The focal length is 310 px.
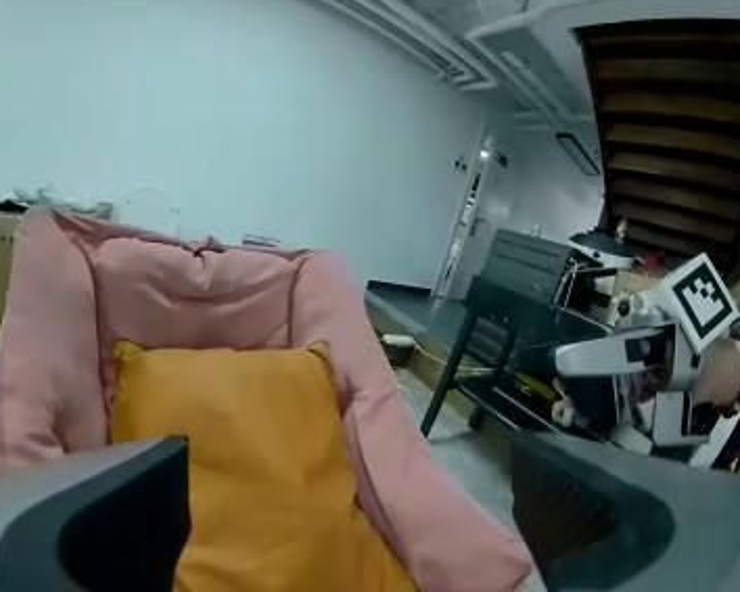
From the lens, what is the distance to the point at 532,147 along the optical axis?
3.729m

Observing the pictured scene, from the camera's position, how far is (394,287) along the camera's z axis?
320.5 cm

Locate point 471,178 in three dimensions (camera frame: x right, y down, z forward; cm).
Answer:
(113.3, -129.4, 330.5)

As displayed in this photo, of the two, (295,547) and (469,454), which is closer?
(295,547)

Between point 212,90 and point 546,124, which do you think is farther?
point 546,124

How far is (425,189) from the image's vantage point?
3024 mm

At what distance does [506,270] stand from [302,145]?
1.735 meters

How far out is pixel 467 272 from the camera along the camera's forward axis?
3.713 m

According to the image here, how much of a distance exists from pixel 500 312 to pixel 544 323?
0.618ft

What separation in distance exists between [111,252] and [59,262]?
90 mm

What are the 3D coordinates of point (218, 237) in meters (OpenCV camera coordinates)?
(-1.105, -0.426, 2.133)

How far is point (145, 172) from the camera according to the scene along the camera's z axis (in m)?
1.723

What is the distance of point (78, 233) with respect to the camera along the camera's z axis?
37.9cm

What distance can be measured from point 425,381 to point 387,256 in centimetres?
135.5

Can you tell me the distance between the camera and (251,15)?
1.699 m

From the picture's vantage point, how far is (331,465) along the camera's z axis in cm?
42.7

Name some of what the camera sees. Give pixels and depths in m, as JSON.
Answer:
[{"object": "pillow", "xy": [272, 507], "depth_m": 0.330}]

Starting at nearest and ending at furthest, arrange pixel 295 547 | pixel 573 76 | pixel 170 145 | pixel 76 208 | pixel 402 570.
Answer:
pixel 295 547 < pixel 402 570 < pixel 76 208 < pixel 170 145 < pixel 573 76
